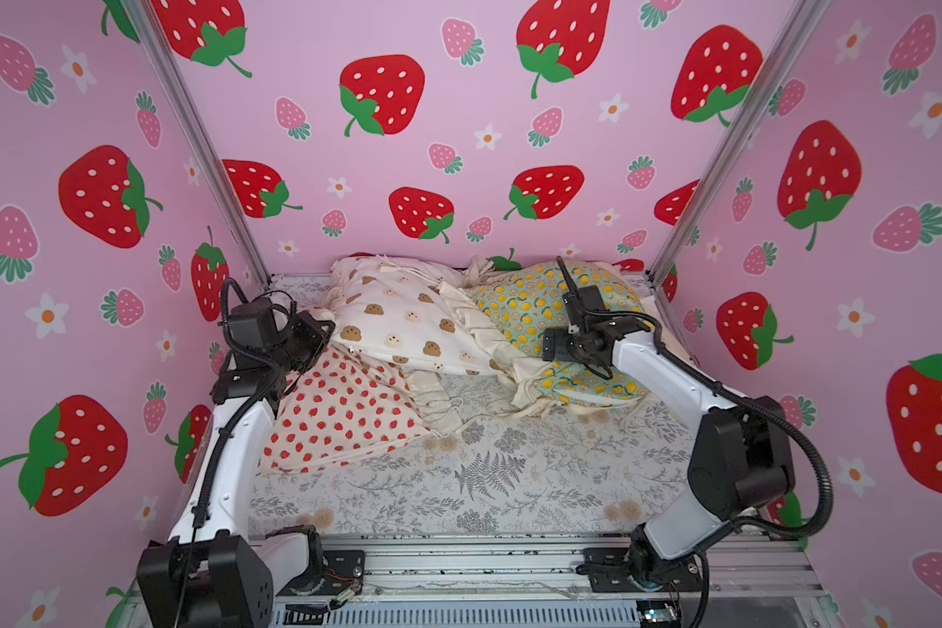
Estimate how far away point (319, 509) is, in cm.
82.9
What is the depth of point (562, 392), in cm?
85.6
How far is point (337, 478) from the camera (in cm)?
86.9
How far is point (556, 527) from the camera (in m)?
0.809
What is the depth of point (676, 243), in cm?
114.9
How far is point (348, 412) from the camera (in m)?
0.890
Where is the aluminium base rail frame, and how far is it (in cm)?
(546, 571), 76.9 cm
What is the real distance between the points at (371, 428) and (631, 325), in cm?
55.4
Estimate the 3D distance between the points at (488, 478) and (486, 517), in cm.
7.7
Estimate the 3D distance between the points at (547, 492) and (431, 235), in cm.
73.1
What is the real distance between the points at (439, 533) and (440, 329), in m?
0.408
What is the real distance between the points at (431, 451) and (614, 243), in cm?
79.4
